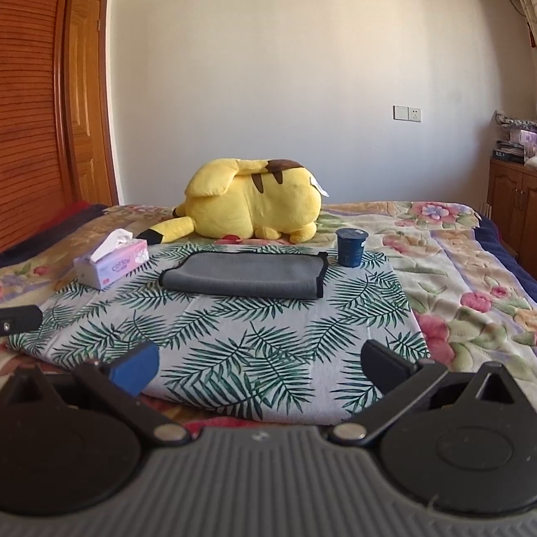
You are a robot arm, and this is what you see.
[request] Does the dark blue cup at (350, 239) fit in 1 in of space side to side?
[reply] nope
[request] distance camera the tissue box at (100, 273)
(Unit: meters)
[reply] approximately 0.555 m
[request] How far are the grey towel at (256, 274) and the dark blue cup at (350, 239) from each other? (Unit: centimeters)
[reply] approximately 20.3 cm
